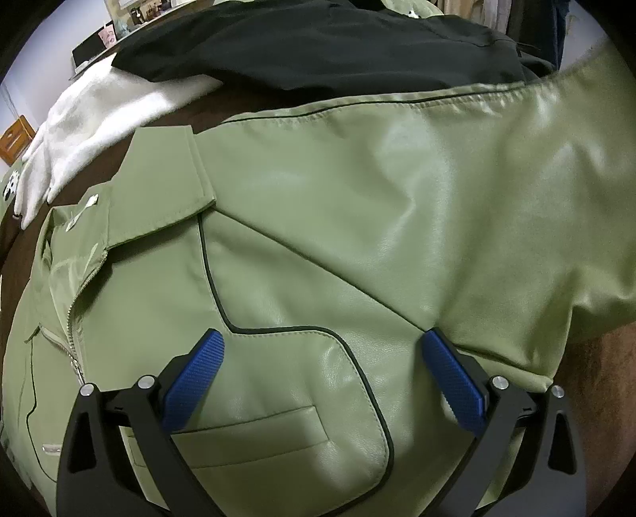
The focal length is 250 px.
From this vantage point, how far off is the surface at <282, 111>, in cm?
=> 17.4 centimeters
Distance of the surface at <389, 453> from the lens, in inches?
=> 3.5 inches
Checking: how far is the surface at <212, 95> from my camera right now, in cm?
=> 24.6 centimeters
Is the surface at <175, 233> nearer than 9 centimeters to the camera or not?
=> no
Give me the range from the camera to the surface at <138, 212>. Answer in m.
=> 0.135 meters
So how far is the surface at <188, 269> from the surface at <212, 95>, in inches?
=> 10.3 inches
